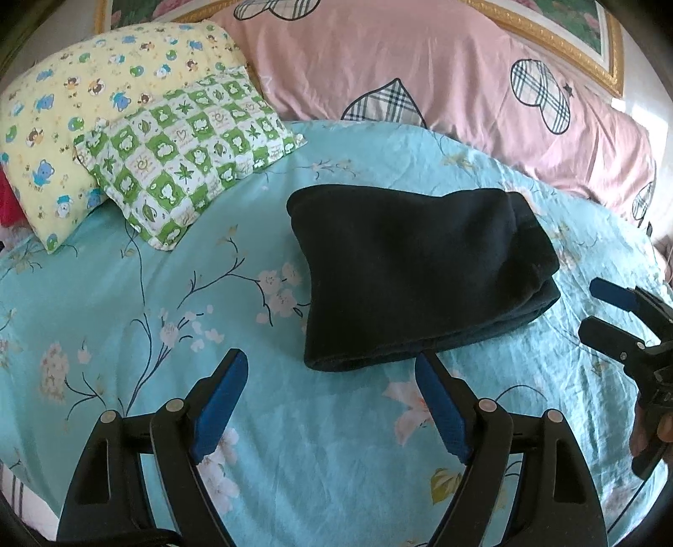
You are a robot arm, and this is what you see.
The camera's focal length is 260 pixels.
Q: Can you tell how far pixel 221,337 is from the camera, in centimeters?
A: ~19.1 cm
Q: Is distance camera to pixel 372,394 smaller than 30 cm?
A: Yes
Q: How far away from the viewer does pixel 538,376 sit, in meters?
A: ~0.168 m
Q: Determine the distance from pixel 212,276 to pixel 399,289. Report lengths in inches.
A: ~6.9 in
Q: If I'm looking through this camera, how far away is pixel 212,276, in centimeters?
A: ~23.4 cm
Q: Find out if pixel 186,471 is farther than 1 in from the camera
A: Yes
